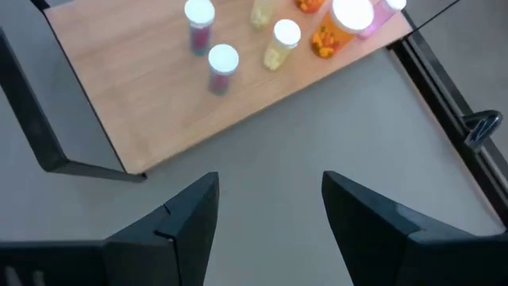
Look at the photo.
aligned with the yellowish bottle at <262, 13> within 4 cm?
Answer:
no
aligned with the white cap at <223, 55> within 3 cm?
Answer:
no
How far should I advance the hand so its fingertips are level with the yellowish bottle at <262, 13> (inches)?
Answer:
Estimated 8.4 in.
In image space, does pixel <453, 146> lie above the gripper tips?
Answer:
Yes.
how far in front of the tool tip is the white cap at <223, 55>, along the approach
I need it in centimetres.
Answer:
14.1 cm more.
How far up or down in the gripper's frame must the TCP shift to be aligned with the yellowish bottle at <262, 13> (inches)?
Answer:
It's 3.5 in up.
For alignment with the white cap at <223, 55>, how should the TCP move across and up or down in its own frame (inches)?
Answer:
Go 1.3 in left and 1.9 in up.
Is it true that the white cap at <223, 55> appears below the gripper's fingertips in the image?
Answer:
No.
